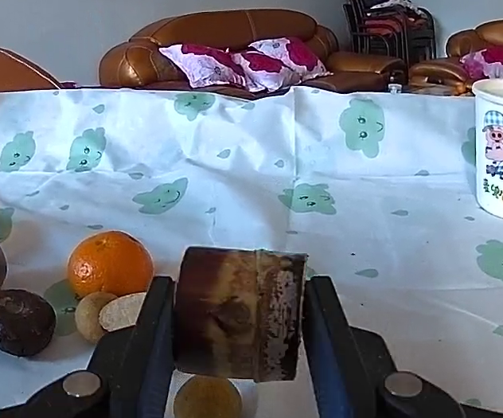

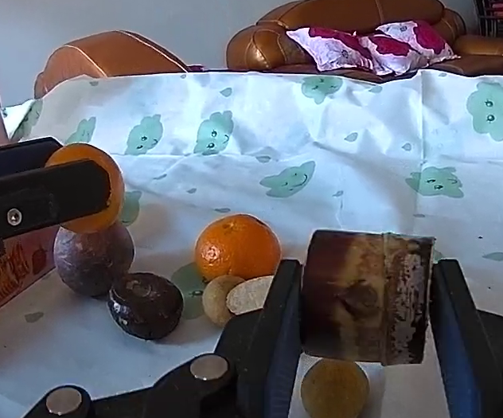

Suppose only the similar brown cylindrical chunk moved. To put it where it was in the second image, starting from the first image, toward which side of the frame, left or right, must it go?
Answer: Right.
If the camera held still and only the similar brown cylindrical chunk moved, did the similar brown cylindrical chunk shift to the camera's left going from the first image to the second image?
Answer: No.
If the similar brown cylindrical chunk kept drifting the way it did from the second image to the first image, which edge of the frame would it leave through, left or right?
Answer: Left.
